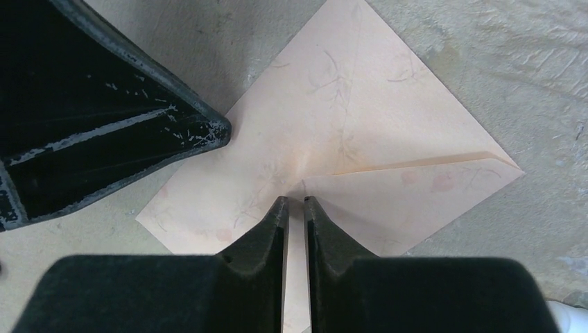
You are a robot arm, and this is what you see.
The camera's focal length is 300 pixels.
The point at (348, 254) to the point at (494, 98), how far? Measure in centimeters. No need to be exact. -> 10
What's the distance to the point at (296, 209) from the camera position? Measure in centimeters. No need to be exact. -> 15
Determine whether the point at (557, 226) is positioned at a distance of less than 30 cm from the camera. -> yes
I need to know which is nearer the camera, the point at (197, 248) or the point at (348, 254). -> point at (348, 254)
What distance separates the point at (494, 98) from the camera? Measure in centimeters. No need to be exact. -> 13
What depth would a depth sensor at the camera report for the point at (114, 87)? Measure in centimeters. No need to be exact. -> 9
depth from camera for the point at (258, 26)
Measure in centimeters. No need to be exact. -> 13
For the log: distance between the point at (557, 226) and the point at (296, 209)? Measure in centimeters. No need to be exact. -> 13
